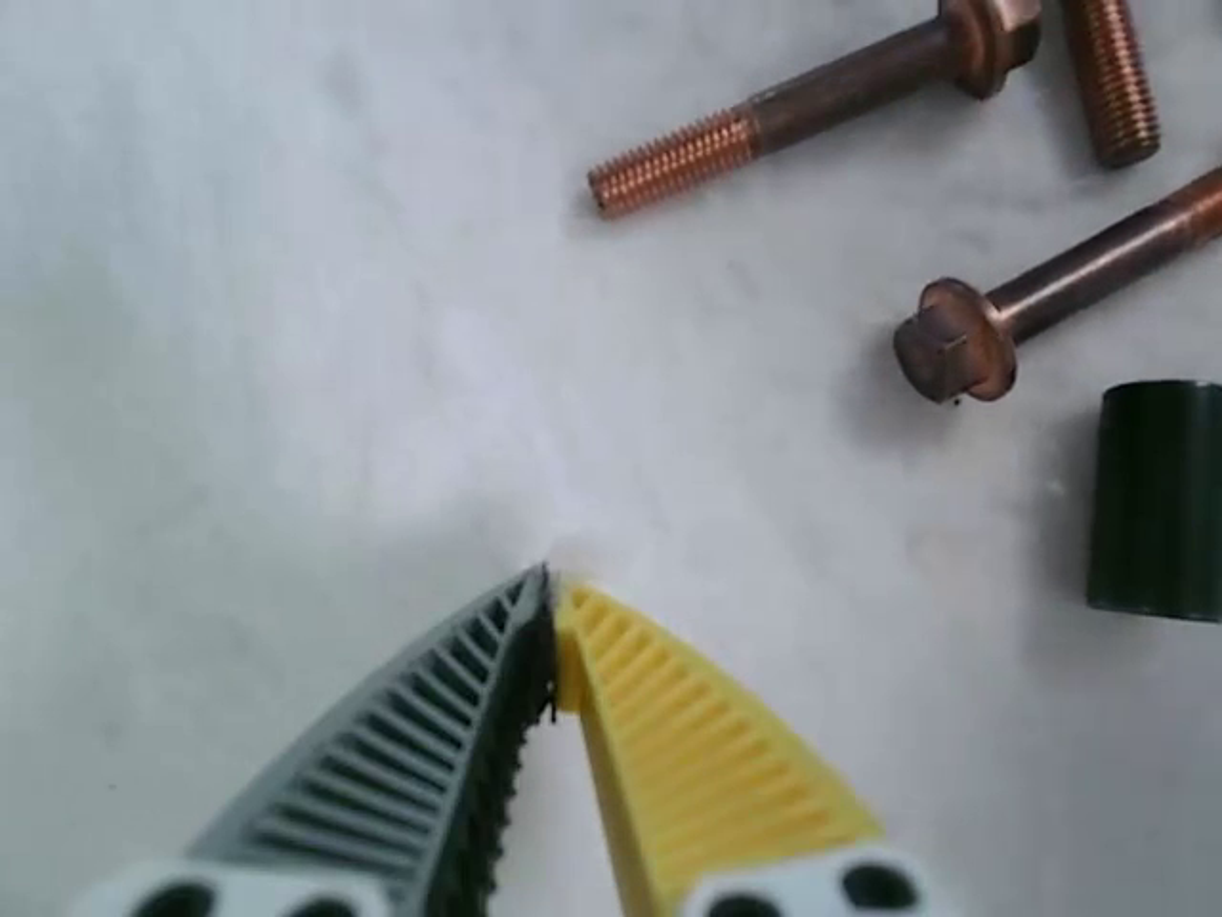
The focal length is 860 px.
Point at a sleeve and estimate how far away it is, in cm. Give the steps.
Location: (1154, 497)
Edge pixels: (1154, 381), (1154, 616)
Size in the image = 616 − 381 = 235 px
Physical size ≈ 3.3 cm
Distance = focal length × physical size ÷ size in the image = 860 × 3.3 ÷ 235 = 12.1 cm
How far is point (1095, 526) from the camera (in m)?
0.127
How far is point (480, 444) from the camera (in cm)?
13.9
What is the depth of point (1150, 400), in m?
0.122
